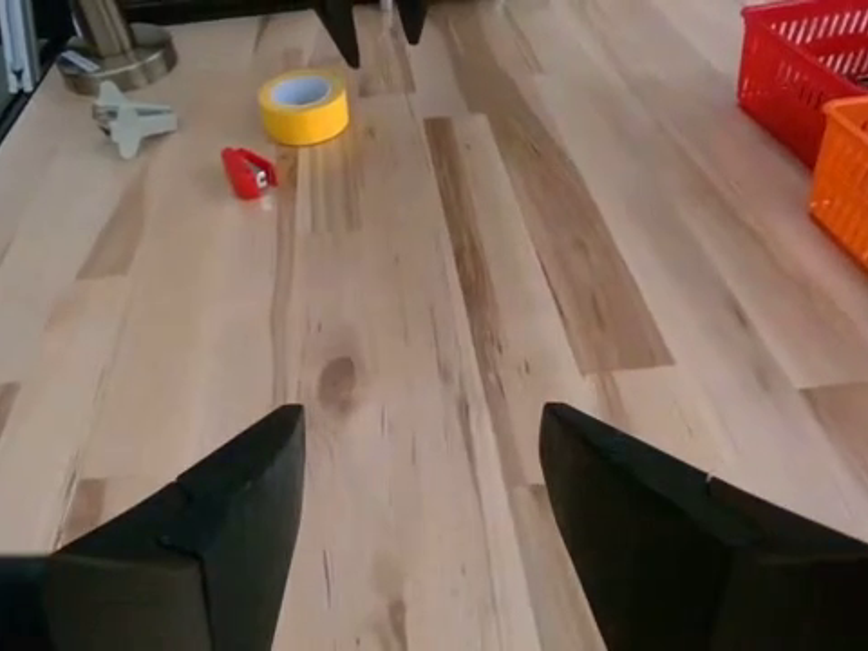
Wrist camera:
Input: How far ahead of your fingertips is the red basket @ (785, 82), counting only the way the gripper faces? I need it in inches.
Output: 11.0 inches.
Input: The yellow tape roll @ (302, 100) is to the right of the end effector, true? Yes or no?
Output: No.
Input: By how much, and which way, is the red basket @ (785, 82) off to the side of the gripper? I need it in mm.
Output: 233 millimetres to the right.
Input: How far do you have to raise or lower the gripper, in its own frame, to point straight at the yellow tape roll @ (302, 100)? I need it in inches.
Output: 2.3 inches up.
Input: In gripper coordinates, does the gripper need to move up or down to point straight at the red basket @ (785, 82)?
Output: Up.
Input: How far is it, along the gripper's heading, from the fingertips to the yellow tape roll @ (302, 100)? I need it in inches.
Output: 14.0 inches.
